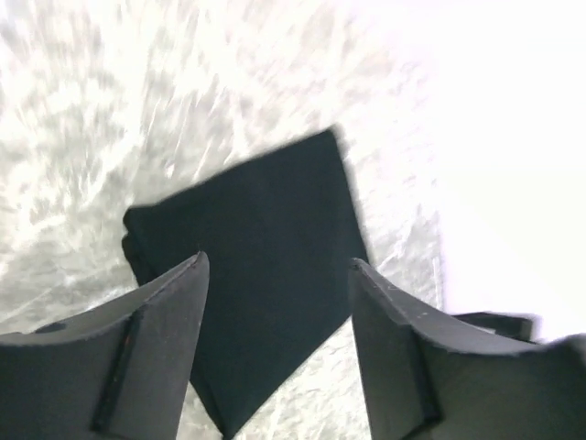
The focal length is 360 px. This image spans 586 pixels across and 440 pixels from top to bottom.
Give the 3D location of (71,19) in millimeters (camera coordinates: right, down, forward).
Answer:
(-171, -158, 276)

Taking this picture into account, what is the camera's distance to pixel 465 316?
0.431 metres

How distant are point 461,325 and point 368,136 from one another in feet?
1.710

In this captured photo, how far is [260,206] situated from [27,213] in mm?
209

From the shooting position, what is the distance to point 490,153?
2.332 feet

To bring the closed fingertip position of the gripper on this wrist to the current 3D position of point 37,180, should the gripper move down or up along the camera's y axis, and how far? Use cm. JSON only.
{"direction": "up", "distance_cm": 4.8}

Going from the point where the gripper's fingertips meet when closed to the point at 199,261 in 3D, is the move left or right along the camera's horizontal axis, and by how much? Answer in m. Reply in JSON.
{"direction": "left", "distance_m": 0.029}

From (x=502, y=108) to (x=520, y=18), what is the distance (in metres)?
0.161

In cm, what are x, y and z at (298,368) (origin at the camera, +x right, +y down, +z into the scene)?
(0.9, 17.5, 42.7)

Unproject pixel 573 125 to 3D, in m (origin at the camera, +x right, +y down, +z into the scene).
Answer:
(0.491, -0.169, 0.617)

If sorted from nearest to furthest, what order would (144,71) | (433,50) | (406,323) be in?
1. (406,323)
2. (144,71)
3. (433,50)

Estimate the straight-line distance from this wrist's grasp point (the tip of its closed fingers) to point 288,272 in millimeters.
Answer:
270

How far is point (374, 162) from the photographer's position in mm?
578

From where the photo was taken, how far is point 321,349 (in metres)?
0.459

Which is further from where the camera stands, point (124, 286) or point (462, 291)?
point (462, 291)

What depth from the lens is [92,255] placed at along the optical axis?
27.7cm

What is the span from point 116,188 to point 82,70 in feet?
0.313

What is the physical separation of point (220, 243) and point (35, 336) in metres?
0.286

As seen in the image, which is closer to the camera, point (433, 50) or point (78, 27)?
point (78, 27)

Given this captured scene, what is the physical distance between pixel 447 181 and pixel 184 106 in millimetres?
611

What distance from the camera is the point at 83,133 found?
27.8 cm

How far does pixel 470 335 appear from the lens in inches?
2.89

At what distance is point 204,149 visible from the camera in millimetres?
354

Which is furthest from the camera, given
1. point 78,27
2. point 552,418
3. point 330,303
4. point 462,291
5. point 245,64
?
point 462,291

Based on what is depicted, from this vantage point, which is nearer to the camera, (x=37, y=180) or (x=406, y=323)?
(x=406, y=323)

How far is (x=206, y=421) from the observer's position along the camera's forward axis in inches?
13.28

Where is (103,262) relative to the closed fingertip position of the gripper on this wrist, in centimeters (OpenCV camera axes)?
(-14.3, 1.4, 13.3)
